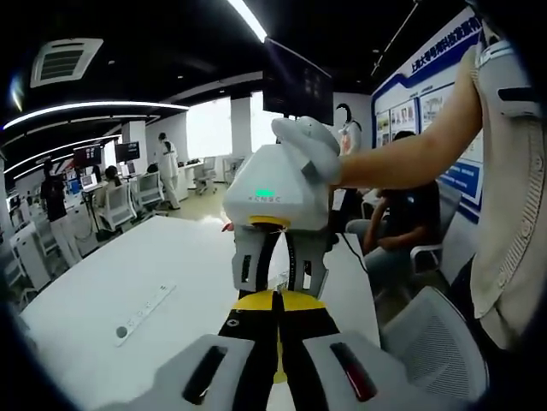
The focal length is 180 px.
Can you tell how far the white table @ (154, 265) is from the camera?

53.5 cm from the camera.

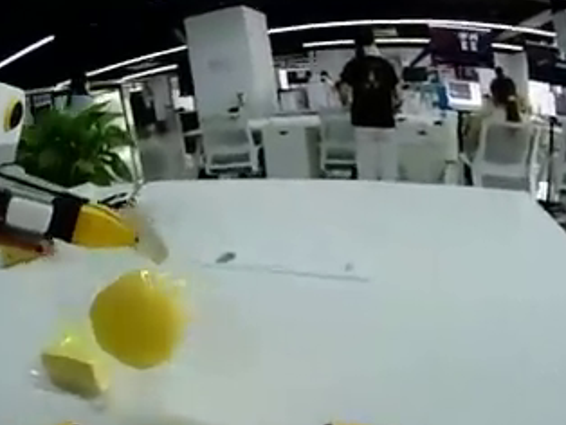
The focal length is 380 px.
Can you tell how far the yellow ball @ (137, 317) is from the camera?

25.2 cm from the camera.

